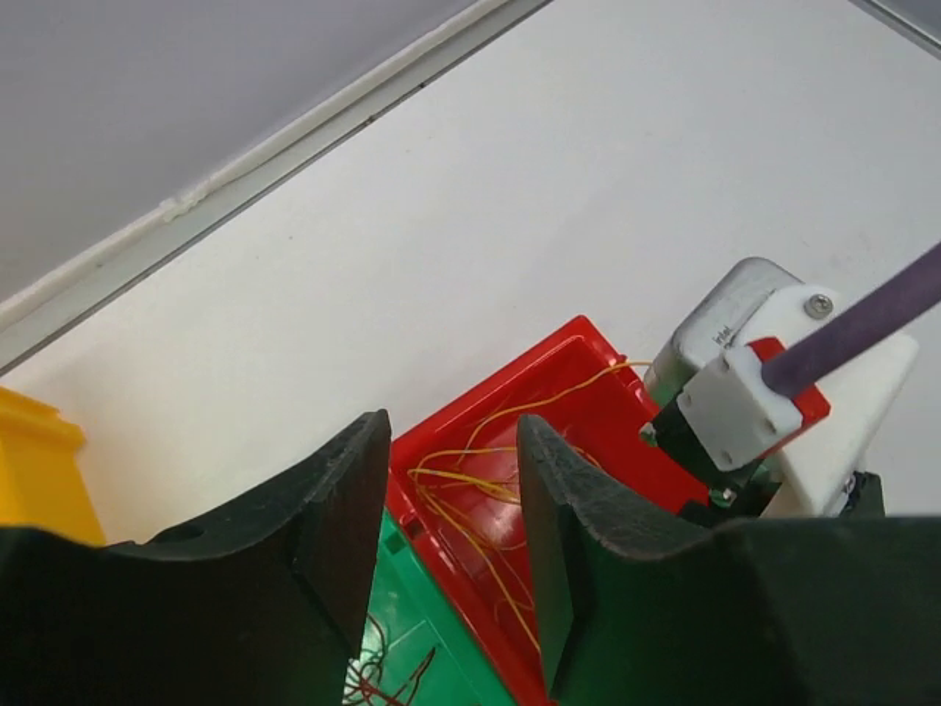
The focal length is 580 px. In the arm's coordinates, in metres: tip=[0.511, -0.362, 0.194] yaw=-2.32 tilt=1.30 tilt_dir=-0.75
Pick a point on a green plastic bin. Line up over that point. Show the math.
Green plastic bin: at (406, 621)
Going straight down, the gripper lands at: (459, 520)
Error right in the image ≈ -0.026 m
Error up in the image ≈ -0.048 m
Image right, in the arm's axes = (cos(yaw), sin(yaw)) = (cos(-2.32), sin(-2.32)) = (-0.681, -0.732)
Image up, in the arm's axes = (-sin(yaw), cos(yaw)) = (0.732, -0.681)
Move = error right × image right + error up × image up = -0.026 × (-0.681, -0.732) + (-0.048) × (0.732, -0.681) = (-0.017, 0.052) m
Goal = tip + move = (0.511, -0.362) + (-0.017, 0.052) = (0.494, -0.310) m
Length of the move = √((-0.017)² + 0.052²) = 0.055 m
Lined up already (within 0.02 m)? 0.055 ≥ 0.02, so no
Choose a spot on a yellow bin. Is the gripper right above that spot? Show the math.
Yellow bin: at (44, 493)
Going straight down, the gripper lands at: (459, 520)
Error right in the image ≈ -0.189 m
Error up in the image ≈ 0.005 m
Image right, in the arm's axes = (cos(yaw), sin(yaw)) = (cos(-2.32), sin(-2.32)) = (-0.681, -0.732)
Image up, in the arm's axes = (-sin(yaw), cos(yaw)) = (0.732, -0.681)
Move = error right × image right + error up × image up = -0.189 × (-0.681, -0.732) + 0.005 × (0.732, -0.681) = (0.132, 0.135) m
Goal = tip + move = (0.511, -0.362) + (0.132, 0.135) = (0.643, -0.227) m
Length of the move = √(0.132² + 0.135²) = 0.189 m
Lined up (within 0.02 m)? 0.189 ≥ 0.02, so no
